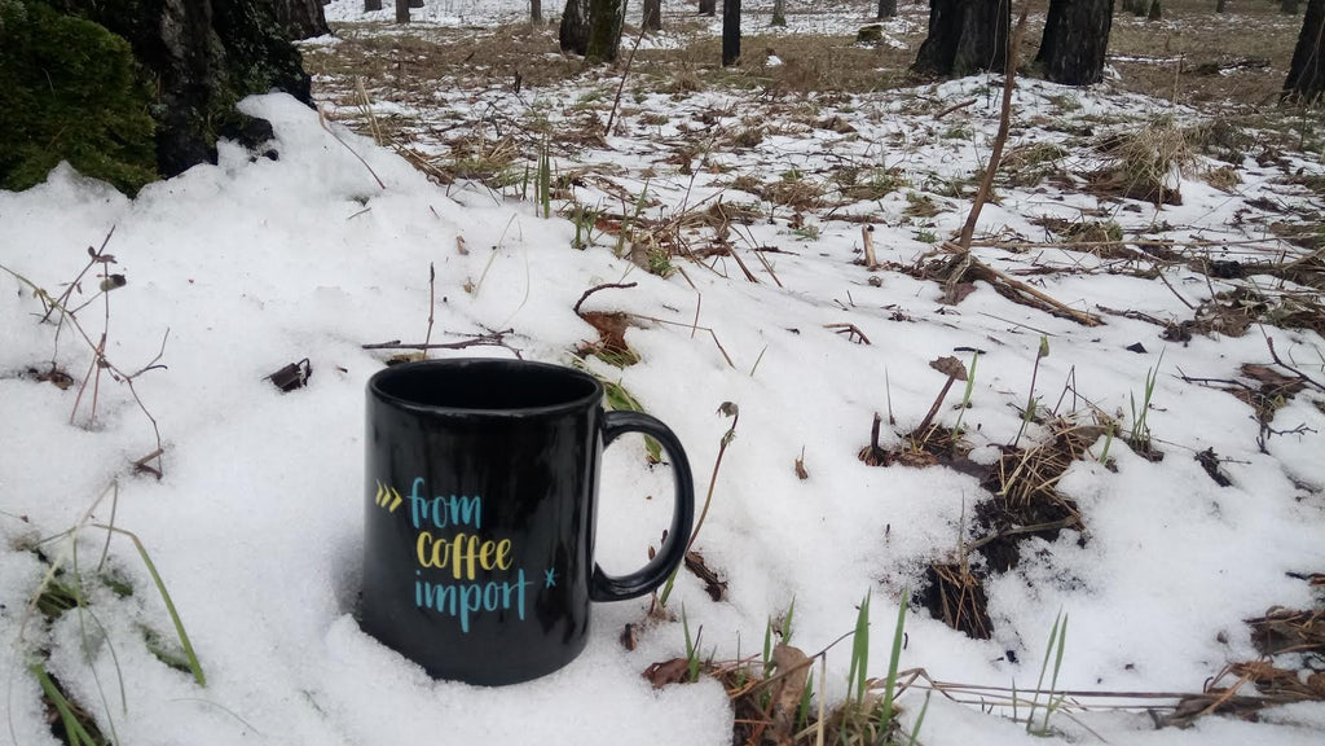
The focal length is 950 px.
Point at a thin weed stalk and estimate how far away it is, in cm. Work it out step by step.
Pixel: (709, 496)
Endpoints: (664, 608), (735, 407)
Span in the image = sqrt((735 - 664)**2 + (608 - 407)**2) = 213 px
Physical span ~ 8.5 cm
Distance from the camera = focal length * physical span / span in the image = 950 * 8.5 / 213 = 37.9 cm
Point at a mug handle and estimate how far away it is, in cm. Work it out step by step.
Pixel: (678, 513)
Endpoints: (642, 595), (659, 421)
Span in the image = sqrt((659 - 642)**2 + (595 - 421)**2) = 175 px
Physical span ~ 6.3 cm
Distance from the camera = focal length * physical span / span in the image = 950 * 6.3 / 175 = 34.2 cm
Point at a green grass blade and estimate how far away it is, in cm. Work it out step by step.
Pixel: (168, 604)
Endpoints: (122, 529), (206, 685)
Span in the image = sqrt((206 - 122)**2 + (685 - 529)**2) = 177 px
Physical span ~ 5.5 cm
Distance from the camera = focal length * physical span / span in the image = 950 * 5.5 / 177 = 29.5 cm
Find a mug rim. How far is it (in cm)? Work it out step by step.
Pixel: (485, 411)
Endpoints: (369, 384), (602, 391)
Span in the image = sqrt((602 - 369)**2 + (391 - 384)**2) = 233 px
Physical span ~ 7.7 cm
Distance from the camera = focal length * physical span / span in the image = 950 * 7.7 / 233 = 31.4 cm
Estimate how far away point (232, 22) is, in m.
0.527
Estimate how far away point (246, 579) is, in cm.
32.9
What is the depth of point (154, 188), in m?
0.466
